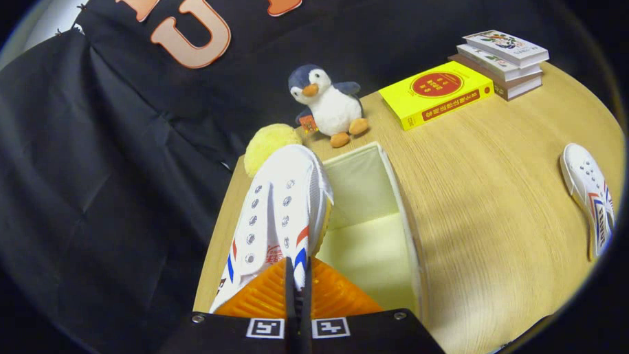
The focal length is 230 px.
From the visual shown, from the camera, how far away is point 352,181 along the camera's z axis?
283 millimetres

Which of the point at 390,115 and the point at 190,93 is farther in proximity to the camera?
the point at 190,93

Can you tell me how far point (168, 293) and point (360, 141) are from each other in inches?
37.30

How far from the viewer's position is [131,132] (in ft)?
2.298

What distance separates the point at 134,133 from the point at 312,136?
75.4 centimetres

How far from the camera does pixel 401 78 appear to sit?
66.1 centimetres

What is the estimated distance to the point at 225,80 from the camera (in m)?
0.715

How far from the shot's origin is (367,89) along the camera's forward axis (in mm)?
710

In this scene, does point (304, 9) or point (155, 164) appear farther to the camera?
point (155, 164)

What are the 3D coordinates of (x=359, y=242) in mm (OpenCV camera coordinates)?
(70, 117, 333)

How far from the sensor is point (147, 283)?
58.8cm

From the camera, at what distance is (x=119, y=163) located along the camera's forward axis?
0.644 m

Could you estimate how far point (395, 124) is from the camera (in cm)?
49.4

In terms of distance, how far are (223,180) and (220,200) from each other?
0.110 metres

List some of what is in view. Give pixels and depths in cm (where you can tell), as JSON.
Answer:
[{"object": "yellow book", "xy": [436, 93], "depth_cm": 43.0}, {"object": "white canvas shoe", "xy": [280, 212]}, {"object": "wooden table", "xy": [489, 219]}, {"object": "yellow fuzzy ball", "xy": [269, 144], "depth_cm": 51.4}, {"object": "plush penguin", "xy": [329, 102], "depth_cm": 49.5}, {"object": "open storage box", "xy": [395, 201]}]

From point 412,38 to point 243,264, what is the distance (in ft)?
2.596

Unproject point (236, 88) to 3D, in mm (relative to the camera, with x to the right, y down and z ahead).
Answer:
(-287, -376, 740)

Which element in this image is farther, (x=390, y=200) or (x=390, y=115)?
(x=390, y=115)
